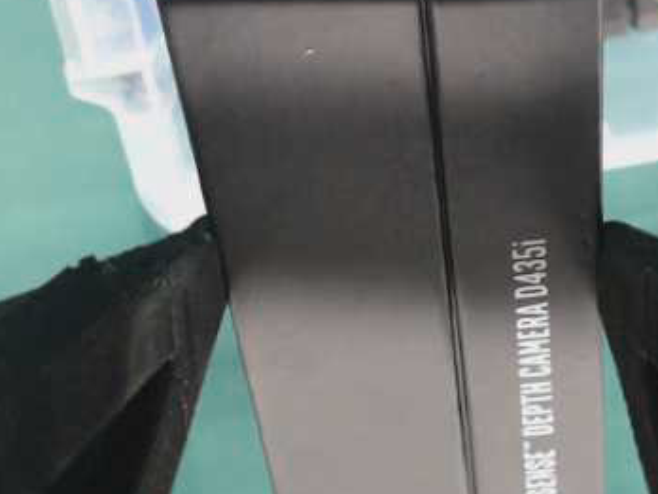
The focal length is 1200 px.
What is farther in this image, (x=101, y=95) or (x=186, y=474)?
(x=186, y=474)

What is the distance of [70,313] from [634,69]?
0.31m

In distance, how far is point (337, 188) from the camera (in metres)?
0.15

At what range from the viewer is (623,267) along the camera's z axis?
145mm

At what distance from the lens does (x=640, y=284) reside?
138 mm

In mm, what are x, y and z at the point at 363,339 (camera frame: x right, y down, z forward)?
(5, 13, 169)

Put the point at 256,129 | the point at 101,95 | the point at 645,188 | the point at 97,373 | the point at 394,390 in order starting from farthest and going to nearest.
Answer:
1. the point at 645,188
2. the point at 101,95
3. the point at 394,390
4. the point at 256,129
5. the point at 97,373

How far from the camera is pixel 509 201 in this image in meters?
0.15

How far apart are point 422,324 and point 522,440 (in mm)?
26

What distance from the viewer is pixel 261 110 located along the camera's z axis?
0.15 metres

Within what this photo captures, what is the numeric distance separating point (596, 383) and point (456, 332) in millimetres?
22

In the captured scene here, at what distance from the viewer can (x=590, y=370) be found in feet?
0.55

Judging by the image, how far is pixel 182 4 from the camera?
13.9cm

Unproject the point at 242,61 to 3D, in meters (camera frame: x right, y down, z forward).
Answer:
(-0.010, -0.022, 0.143)

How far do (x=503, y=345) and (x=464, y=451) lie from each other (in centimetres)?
2.1

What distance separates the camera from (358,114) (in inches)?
5.78

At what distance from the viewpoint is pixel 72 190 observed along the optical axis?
53.6cm

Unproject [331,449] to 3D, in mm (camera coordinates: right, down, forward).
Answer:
(0, 30, 181)

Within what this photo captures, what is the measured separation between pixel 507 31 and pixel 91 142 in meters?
0.41

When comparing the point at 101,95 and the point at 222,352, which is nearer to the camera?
the point at 101,95

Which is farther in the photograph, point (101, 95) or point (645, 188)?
point (645, 188)

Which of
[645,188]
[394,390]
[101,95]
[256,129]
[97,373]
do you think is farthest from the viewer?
[645,188]

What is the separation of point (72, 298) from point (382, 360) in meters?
0.05
